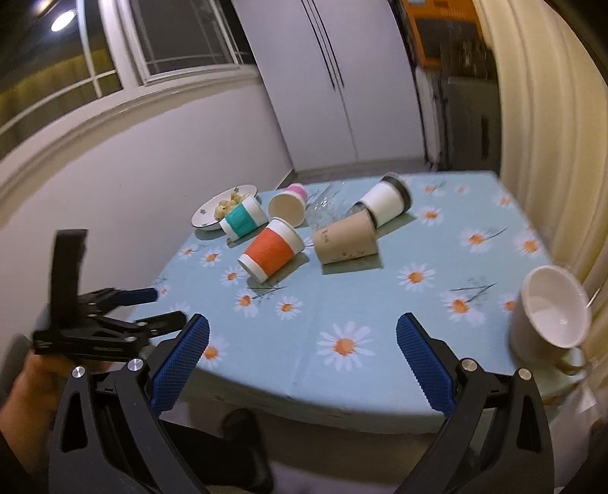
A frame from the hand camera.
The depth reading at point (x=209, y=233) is 23 in.
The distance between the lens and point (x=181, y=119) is 32 in.
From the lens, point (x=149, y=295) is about 10 in away.
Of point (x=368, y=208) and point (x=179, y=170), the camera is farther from point (x=179, y=170).
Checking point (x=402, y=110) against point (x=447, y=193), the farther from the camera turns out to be point (x=402, y=110).
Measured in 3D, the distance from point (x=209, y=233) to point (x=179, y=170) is 19 in.
